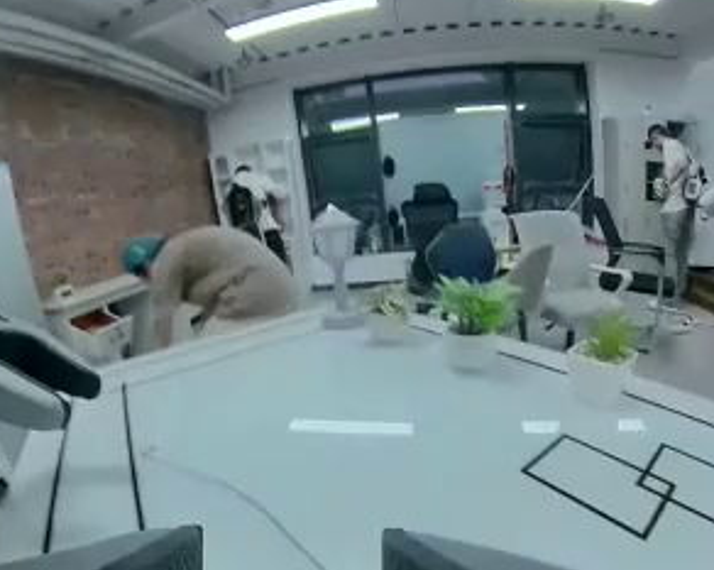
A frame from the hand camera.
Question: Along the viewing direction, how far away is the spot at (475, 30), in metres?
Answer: 3.998 metres.

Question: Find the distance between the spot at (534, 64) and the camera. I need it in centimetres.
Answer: 428.5 centimetres.

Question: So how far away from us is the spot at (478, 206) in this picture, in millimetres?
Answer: 4637 millimetres.

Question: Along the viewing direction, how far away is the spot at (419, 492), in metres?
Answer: 0.234 metres.

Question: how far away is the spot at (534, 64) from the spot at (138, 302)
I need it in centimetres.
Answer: 513.9 centimetres.

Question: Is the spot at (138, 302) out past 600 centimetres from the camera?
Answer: No.

